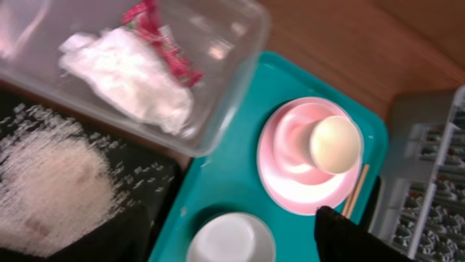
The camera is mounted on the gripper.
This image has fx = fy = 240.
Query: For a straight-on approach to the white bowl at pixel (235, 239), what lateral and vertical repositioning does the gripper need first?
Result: 3 mm to the right and 229 mm down in the gripper's own frame.
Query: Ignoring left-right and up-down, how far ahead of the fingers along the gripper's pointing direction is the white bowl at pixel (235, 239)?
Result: About 176 mm.
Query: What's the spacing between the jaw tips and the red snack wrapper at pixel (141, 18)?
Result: 292 mm, roughly.
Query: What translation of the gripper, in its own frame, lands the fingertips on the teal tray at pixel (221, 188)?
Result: In the end effector's own frame, reaching the teal tray at pixel (221, 188) takes a move of 17 mm to the left, 162 mm down and 211 mm forward.
